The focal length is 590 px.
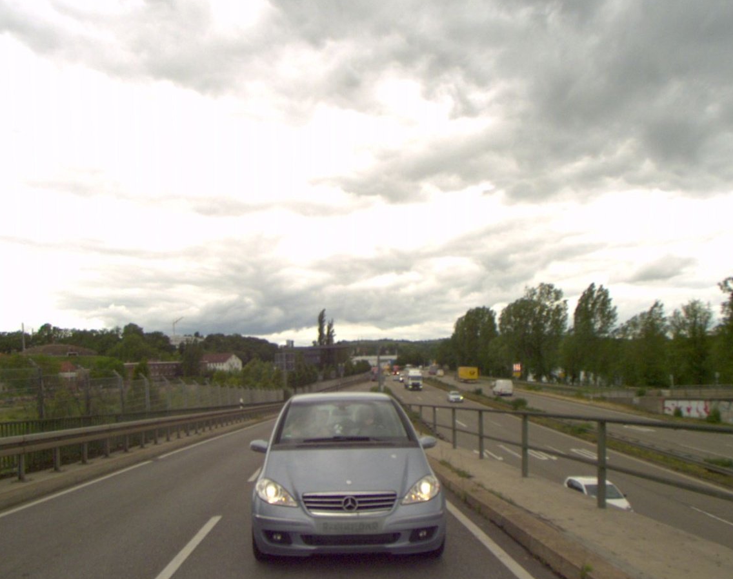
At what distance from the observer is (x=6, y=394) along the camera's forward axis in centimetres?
1067

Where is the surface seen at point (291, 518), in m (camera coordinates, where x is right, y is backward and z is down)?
(-0.66, -4.68, 1.93)

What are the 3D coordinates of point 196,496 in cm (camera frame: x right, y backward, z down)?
(-291, -919, 346)

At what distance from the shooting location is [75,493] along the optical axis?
9.58 m

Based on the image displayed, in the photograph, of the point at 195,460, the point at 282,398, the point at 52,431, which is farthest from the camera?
the point at 282,398

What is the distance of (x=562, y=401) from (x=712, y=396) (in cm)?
2522

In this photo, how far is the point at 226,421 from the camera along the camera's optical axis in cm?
2769

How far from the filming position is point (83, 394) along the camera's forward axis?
14085 mm

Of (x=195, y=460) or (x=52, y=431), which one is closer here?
(x=52, y=431)

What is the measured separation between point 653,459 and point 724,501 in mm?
10055

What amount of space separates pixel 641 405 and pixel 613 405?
148 inches

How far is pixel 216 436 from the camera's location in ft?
73.7

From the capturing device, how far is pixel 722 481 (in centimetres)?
2920

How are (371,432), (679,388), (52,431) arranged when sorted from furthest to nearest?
(679,388) > (52,431) > (371,432)

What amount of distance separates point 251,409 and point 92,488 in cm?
2508

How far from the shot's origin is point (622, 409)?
223 ft

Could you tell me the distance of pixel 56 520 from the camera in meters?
7.38

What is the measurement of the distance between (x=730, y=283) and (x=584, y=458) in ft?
129

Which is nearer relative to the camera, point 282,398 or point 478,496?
point 478,496

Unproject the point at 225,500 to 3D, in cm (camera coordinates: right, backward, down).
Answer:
(-231, -879, 334)

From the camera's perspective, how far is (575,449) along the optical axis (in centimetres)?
3996

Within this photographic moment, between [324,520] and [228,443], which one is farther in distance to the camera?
[228,443]

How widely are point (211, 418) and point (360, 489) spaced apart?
2072 cm
